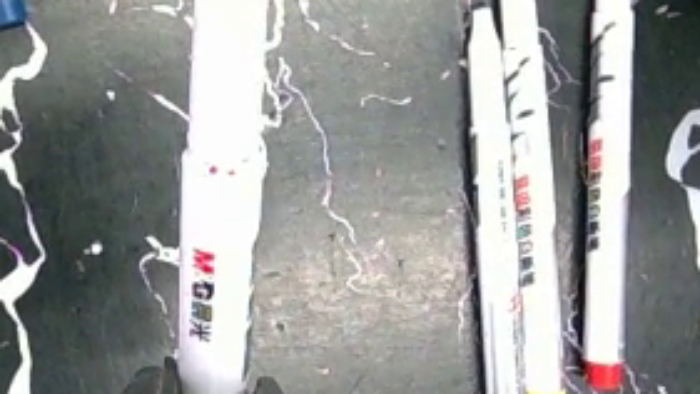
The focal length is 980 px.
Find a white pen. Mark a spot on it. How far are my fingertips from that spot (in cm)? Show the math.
Where the fingertips would meet: at (209, 392), depth: about 14.9 cm
White pen: at (225, 138), depth: about 12.6 cm
Forward = object depth - fingertip depth = 12.6 - 14.9 = -2.3 cm
Right of the fingertips: about 0.2 cm
Down from the fingertips: about -3.5 cm
Straight-line distance = sqrt(forward^2 + right^2 + down^2) = sqrt((-2.3)^2 + 0.2^2 + (-3.5)^2) = 4.2 cm
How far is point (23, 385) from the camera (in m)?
0.26
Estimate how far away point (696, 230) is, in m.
0.27
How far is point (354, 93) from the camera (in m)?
0.25
